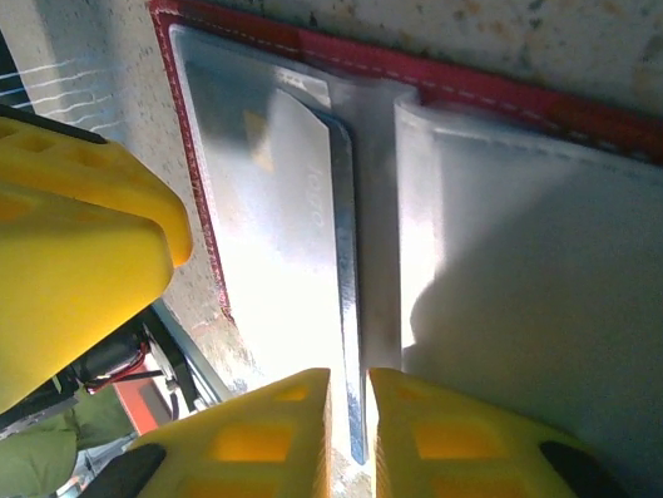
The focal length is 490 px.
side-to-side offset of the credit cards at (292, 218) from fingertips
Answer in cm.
Just about 1.1 cm left.
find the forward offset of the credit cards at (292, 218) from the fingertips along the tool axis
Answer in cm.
1.5 cm ahead.
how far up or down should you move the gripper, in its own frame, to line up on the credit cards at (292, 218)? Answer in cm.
Jog 2.9 cm up.
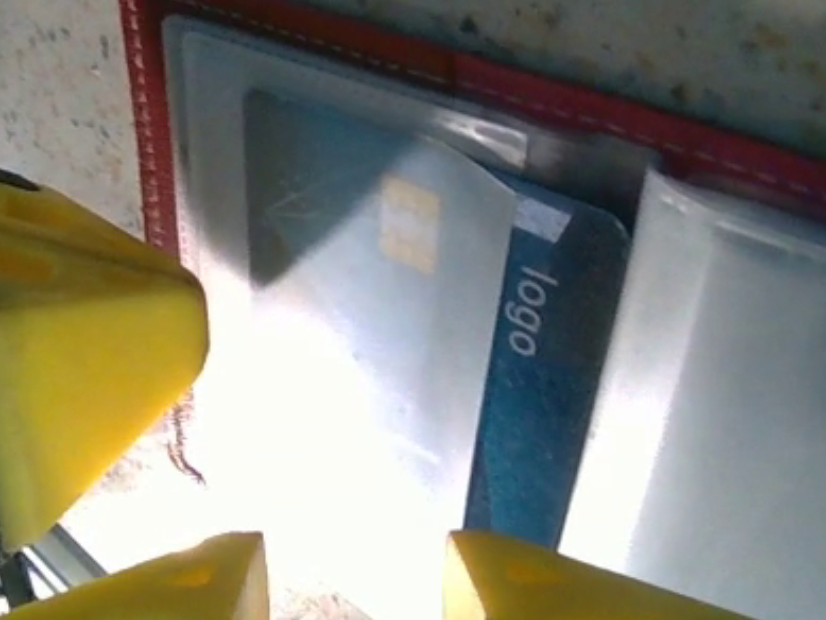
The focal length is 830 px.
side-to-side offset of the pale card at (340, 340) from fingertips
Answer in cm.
Just about 0.2 cm left.
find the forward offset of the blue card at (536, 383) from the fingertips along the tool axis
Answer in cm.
1.2 cm ahead.
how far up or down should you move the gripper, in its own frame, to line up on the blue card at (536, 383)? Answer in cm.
Jog 1.7 cm up.
